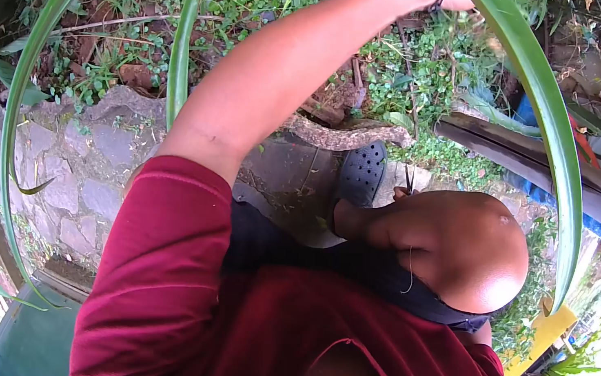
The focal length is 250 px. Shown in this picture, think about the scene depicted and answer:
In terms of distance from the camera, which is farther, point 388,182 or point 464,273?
point 388,182

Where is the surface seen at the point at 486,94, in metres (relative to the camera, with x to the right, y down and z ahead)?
(0.404, -0.205, 0.411)

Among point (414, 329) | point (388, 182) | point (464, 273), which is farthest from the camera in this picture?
point (388, 182)

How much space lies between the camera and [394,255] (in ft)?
0.908

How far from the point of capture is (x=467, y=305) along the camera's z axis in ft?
0.566

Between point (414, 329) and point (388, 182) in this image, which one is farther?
point (388, 182)

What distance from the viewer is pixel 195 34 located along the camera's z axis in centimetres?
31.8

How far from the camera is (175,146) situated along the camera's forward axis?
0.164 m

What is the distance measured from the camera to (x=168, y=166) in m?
0.157

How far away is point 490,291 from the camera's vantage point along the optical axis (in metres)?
0.156

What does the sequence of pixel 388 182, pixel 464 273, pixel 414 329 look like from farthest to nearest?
pixel 388 182 → pixel 414 329 → pixel 464 273

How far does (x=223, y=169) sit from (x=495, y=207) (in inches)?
9.96

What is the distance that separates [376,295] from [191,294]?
23.3cm

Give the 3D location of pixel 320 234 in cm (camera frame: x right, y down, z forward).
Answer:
(5.4, 13.2, 70.2)

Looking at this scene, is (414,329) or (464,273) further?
(414,329)

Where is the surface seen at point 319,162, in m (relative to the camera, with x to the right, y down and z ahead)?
(0.046, -0.063, 0.615)

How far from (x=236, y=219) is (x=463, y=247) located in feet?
0.992

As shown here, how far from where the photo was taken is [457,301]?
7.10 inches

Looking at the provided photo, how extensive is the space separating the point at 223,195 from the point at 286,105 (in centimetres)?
9.2

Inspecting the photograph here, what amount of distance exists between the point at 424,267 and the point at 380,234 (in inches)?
3.94

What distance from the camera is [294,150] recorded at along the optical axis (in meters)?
0.602

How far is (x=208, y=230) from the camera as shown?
0.520 ft

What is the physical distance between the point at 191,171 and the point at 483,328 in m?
0.503
